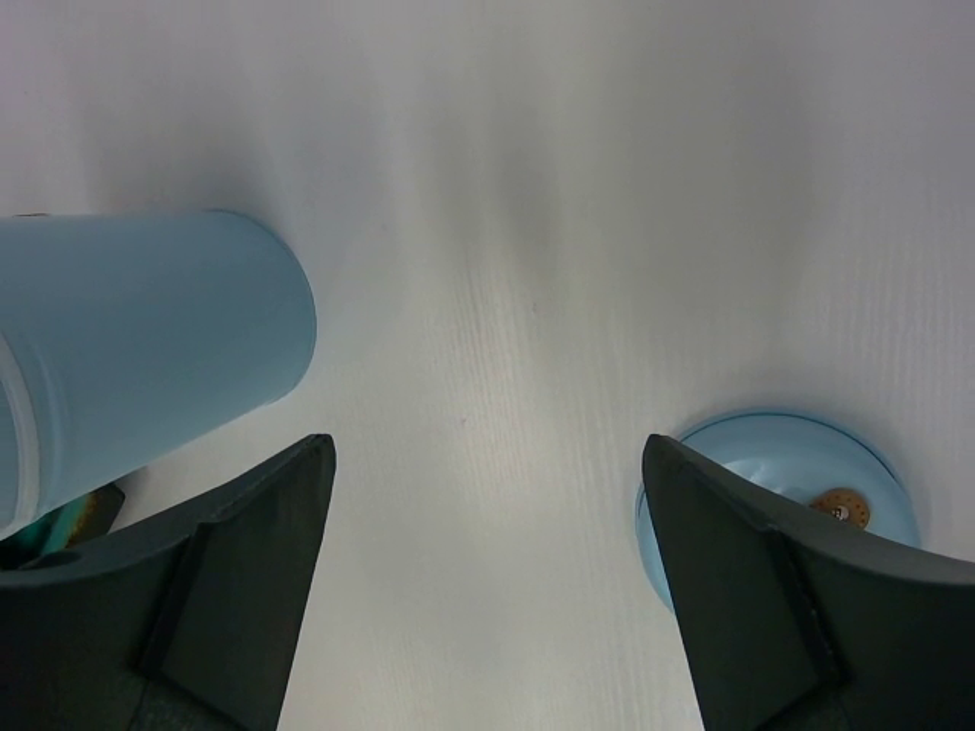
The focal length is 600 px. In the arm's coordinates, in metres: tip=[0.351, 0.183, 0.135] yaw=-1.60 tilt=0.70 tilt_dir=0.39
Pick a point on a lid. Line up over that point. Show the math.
Lid: pixel (19, 427)
Where the gripper would land: (581, 353)
Gap right in the image ≈ -0.133 m
Gap up in the image ≈ 0.000 m
Image right, in the arm's axes = (cos(yaw), sin(yaw)) = (cos(-1.60), sin(-1.60)) = (-0.029, -1.000)
Image up, in the arm's axes = (-sin(yaw), cos(yaw)) = (1.000, -0.029)
Move = gap right · image right + gap up · image up = -0.133 · (-0.029, -1.000) + 0.000 · (1.000, -0.029) = (0.004, 0.133) m
New position = tip + move = (0.351, 0.183) + (0.004, 0.133) = (0.355, 0.316) m
Length of the move = √(0.004² + 0.133²) = 0.133 m
Lined up to begin with (within 0.02 m)? 0.133 ≥ 0.02, so no
